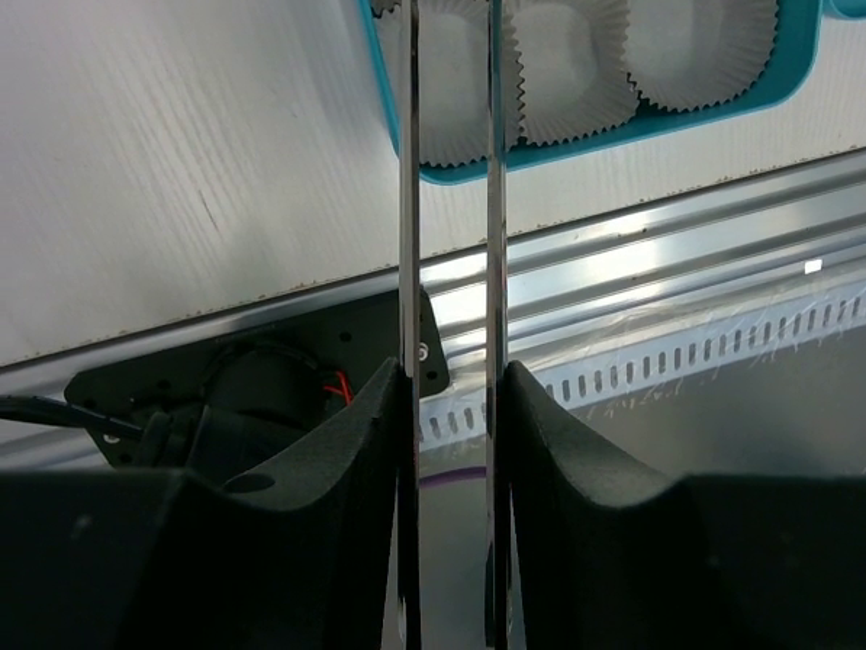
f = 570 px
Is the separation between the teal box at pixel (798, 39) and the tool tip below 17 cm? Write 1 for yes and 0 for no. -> 0
